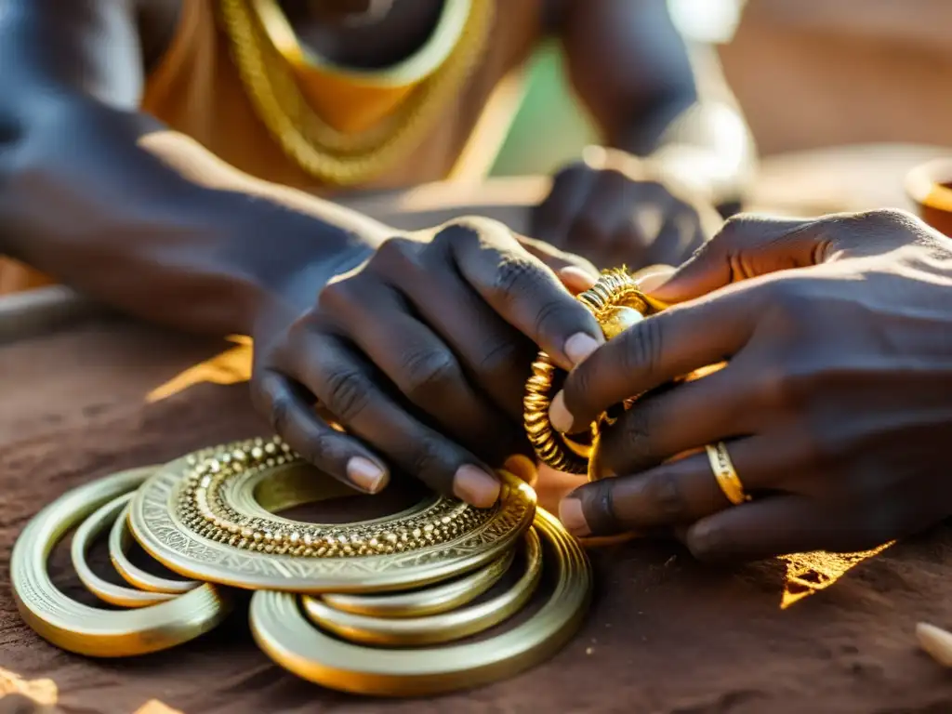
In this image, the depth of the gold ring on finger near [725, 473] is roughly 50.7 cm.
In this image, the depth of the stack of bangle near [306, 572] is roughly 51.3 cm.
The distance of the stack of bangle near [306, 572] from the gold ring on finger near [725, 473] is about 13.8 cm.
